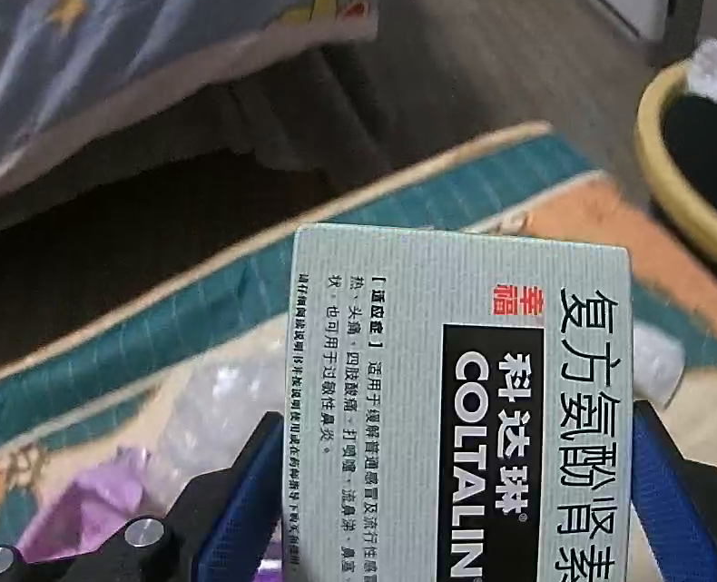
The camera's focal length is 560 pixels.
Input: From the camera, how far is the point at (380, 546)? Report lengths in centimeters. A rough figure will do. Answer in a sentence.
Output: The point at (380, 546) sits about 10 cm away.
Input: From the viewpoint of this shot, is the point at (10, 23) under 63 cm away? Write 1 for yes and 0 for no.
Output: 1
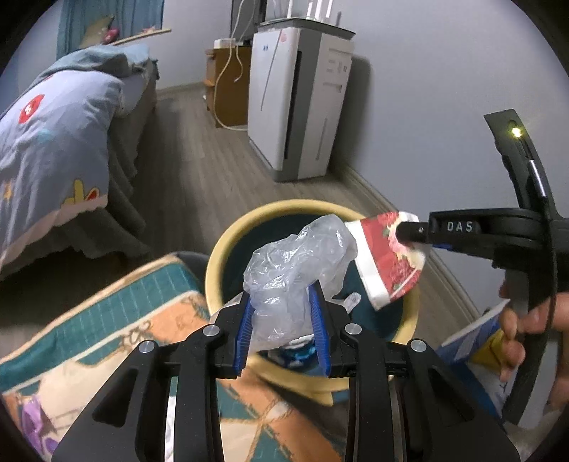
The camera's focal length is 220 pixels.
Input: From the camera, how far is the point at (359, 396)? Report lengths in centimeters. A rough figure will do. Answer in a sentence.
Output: The point at (359, 396) sits about 4 cm away.
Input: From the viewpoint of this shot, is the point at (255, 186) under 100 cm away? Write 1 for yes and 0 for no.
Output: 1
